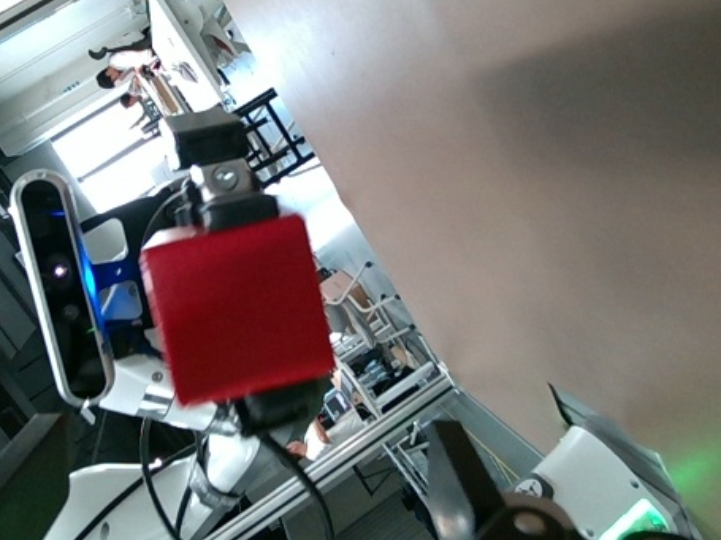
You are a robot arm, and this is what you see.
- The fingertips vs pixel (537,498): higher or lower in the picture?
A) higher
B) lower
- A)
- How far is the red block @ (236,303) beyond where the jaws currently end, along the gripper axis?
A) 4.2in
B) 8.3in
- A)
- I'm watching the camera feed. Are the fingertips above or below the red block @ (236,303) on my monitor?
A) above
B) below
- B)
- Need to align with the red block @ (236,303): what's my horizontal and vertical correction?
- left by 0.5in and up by 0.3in
